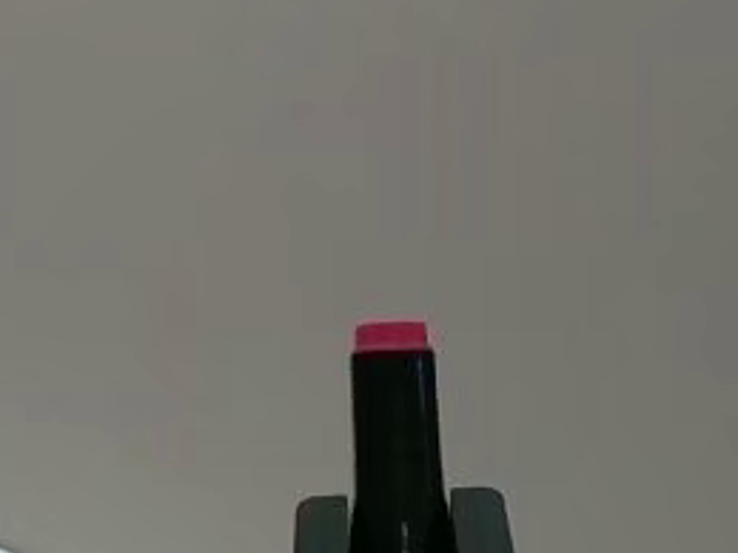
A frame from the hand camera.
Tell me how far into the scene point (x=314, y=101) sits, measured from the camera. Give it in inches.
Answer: 16.9 in.
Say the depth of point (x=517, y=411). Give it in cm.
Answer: 41.2 cm.
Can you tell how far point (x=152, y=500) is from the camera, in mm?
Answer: 529 mm.
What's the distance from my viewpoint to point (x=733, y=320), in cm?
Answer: 35.8 cm.
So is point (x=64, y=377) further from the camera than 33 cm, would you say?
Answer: Yep.
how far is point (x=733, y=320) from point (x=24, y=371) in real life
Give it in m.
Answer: 0.351 m.
